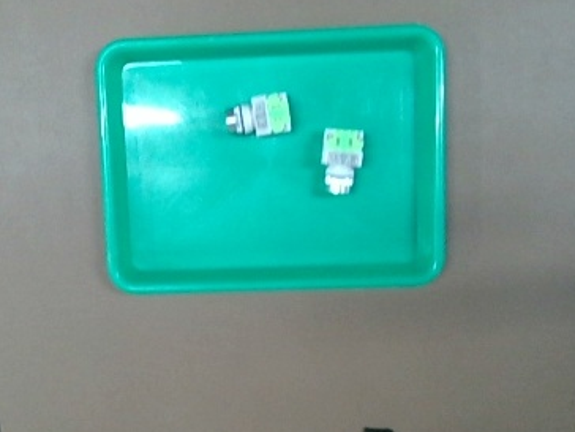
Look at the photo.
### How far does the green tray at (184, 225) lie from the point of view of this shot? [cm]
62.8 centimetres

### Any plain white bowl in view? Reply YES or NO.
NO

### Give an estimate of the distance between pixel (51, 22) and pixel (11, 412). [cm]
41.6 centimetres

